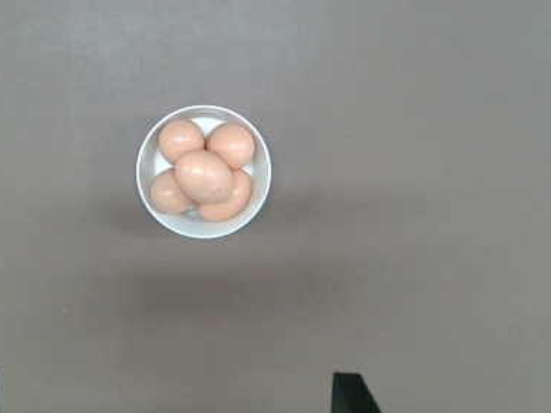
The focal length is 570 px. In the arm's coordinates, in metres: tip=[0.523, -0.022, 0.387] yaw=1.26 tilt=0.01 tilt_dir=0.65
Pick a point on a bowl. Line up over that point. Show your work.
Bowl: pixel (205, 116)
Where the gripper would land: (187, 198)
Gap right in the picture ~ 0.017 m
Gap up in the picture ~ 0.072 m
Picture right, in the arm's axes = (cos(yaw), sin(yaw)) = (cos(1.26), sin(1.26)) = (0.306, 0.952)
Picture up, in the arm's axes = (-sin(yaw), cos(yaw)) = (-0.952, 0.306)
Move = gap right * picture right + gap up * picture up = 0.017 * (0.306, 0.952) + 0.072 * (-0.952, 0.306) = (-0.063, 0.038) m
Target = tip + move = (0.523, -0.022) + (-0.063, 0.038) = (0.460, 0.016) m
Length of the move = sqrt((-0.063)**2 + 0.038**2) = 0.074 m
Lined up before moving (within 0.02 m)? 0.074 >= 0.02, so no
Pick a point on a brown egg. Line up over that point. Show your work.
Brown egg: pixel (214, 213)
Where the gripper would land: (187, 198)
Gap right in the picture ~ 0.023 m
Gap up in the picture ~ -0.014 m
Picture right, in the arm's axes = (cos(yaw), sin(yaw)) = (cos(1.26), sin(1.26)) = (0.306, 0.952)
Picture up, in the arm's axes = (-sin(yaw), cos(yaw)) = (-0.952, 0.306)
Move = gap right * picture right + gap up * picture up = 0.023 * (0.306, 0.952) + (-0.014) * (-0.952, 0.306) = (0.020, 0.018) m
Target = tip + move = (0.523, -0.022) + (0.020, 0.018) = (0.543, -0.004) m
Length of the move = sqrt(0.020**2 + 0.018**2) = 0.027 m
Lined up before moving (within 0.02 m)? 0.027 >= 0.02, so no
